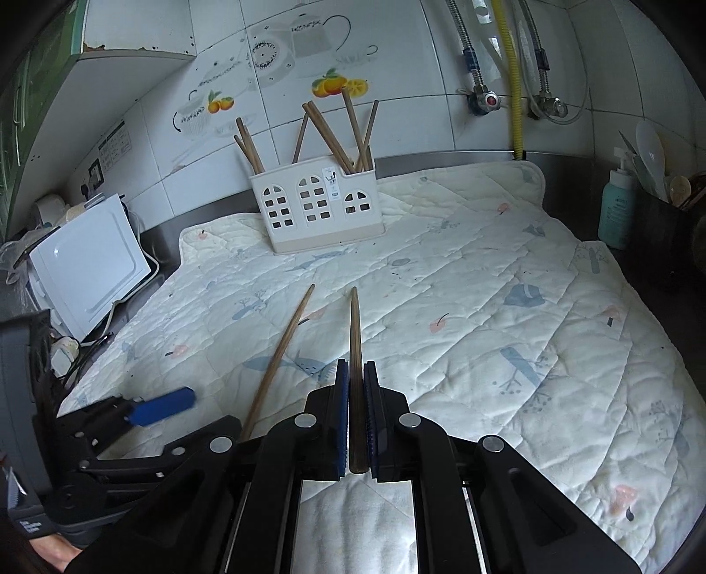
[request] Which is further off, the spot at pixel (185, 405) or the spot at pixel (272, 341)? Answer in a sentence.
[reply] Between the spot at pixel (185, 405) and the spot at pixel (272, 341), the object deeper in the scene is the spot at pixel (272, 341).
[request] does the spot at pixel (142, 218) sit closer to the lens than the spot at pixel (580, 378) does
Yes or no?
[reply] No.
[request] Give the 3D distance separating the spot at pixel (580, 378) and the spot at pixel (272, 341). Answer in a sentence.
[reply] The 3D distance between the spot at pixel (580, 378) and the spot at pixel (272, 341) comes to 0.275 metres.
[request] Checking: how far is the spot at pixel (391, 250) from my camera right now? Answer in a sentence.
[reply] The spot at pixel (391, 250) lies at roughly 0.371 metres from the camera.
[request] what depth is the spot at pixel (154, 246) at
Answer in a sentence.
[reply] From where the picture was taken, the spot at pixel (154, 246) is about 0.614 metres away.
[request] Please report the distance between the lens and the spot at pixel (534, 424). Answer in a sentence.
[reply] Relative to the camera, the spot at pixel (534, 424) sits at a depth of 0.131 metres.
